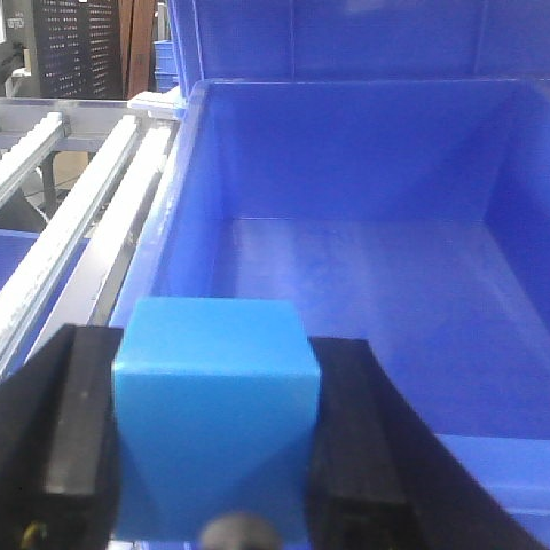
Query: What gripper opening do I need for the blue block?
[A] 3.1 cm
[B] 1.5 cm
Result: [A]
Query: Quick one: the blue tub or the blue block, which is farther out from the camera?
[A] the blue block
[B] the blue tub
Result: [B]
